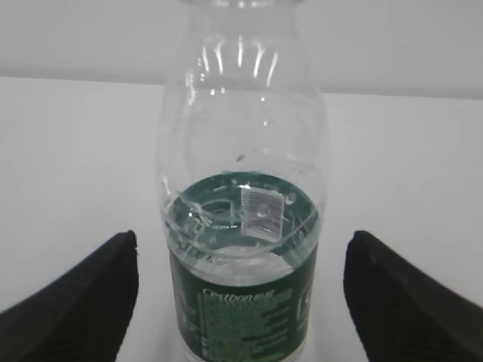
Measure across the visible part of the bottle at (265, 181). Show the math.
True size ≈ 13.1 cm
Edges: (158, 181), (326, 181)
Apparent size = 326 - 158 = 168 px
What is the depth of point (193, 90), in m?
0.42
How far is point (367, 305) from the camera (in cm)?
10.2
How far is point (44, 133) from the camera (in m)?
0.34
